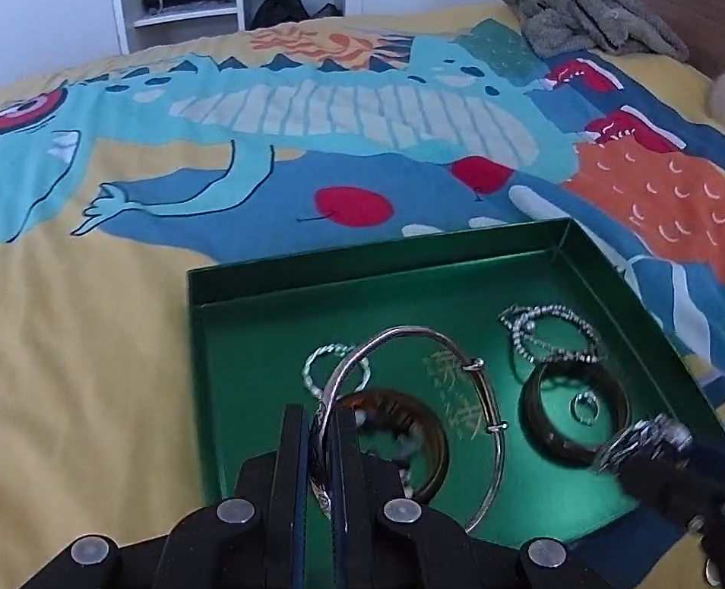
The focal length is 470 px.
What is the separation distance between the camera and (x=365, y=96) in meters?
0.579

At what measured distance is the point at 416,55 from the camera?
29.31 inches

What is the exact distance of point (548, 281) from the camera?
34.9 cm

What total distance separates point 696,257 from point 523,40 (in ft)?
1.894

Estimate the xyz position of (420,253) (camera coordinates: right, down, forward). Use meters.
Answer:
(0.042, -0.029, 0.335)

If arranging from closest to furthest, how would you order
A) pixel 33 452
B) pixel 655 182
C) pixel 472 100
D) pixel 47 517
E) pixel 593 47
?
1. pixel 47 517
2. pixel 33 452
3. pixel 655 182
4. pixel 472 100
5. pixel 593 47

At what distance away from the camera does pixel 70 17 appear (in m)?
1.483

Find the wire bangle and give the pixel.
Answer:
(429, 409)

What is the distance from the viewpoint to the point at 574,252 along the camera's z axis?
0.359m

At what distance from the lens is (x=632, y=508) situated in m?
0.215

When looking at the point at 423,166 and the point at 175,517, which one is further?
the point at 423,166

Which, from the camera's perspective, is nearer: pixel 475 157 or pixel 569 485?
pixel 569 485

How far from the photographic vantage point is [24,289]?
305 millimetres

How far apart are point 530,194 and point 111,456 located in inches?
15.15

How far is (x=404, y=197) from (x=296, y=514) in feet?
1.160

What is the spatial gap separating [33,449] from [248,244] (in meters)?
0.219

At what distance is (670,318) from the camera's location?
12.45 inches

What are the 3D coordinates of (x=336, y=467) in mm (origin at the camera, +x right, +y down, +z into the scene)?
(-5, 37, 96)
